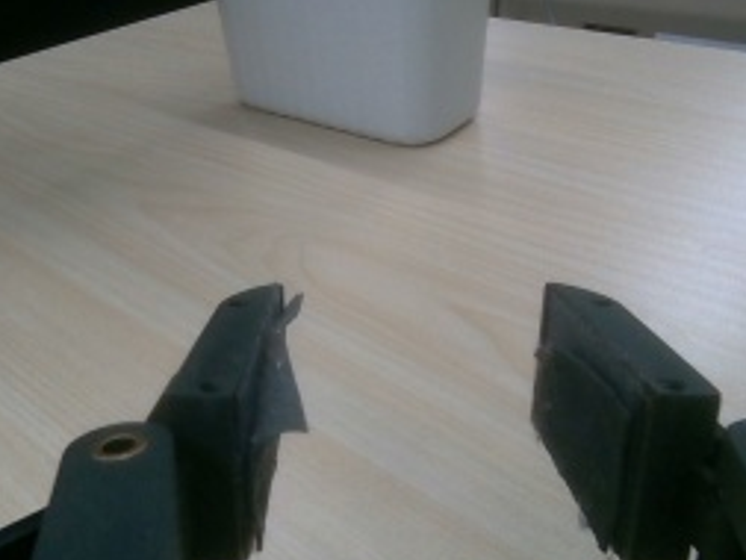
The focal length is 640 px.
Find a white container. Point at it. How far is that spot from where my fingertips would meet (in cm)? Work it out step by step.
Where the fingertips would meet: at (406, 328), depth ≈ 11.2 cm
White container: at (355, 13), depth ≈ 29.5 cm
Forward = object depth - fingertip depth = 29.5 - 11.2 = 18.3 cm
Right of the fingertips ≈ -0.9 cm
Down from the fingertips ≈ -13.5 cm
Straight-line distance = √(forward² + right² + down²) = √(18.3² + (-0.9)² + (-13.5)²) = 22.8 cm
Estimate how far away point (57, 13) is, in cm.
63.5
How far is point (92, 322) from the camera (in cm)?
22.7
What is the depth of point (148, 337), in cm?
22.0
